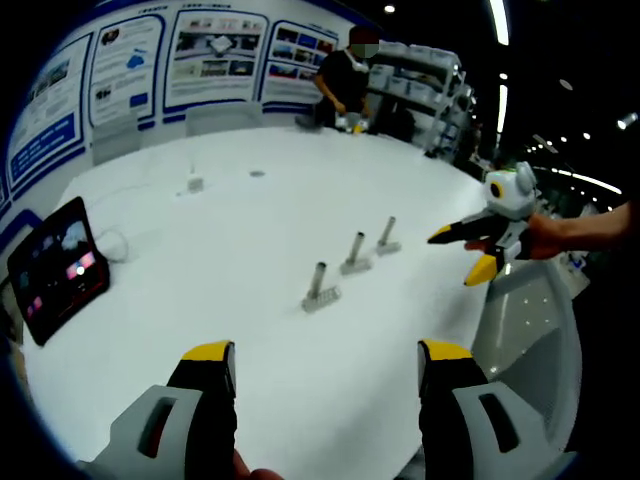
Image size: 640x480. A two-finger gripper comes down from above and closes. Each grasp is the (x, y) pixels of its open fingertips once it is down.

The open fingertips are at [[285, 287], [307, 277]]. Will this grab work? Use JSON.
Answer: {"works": false, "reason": "finger_hits_object"}

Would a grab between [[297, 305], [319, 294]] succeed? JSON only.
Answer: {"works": false, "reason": "finger_hits_object"}

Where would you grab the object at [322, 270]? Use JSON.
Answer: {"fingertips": [[309, 273], [324, 292]]}

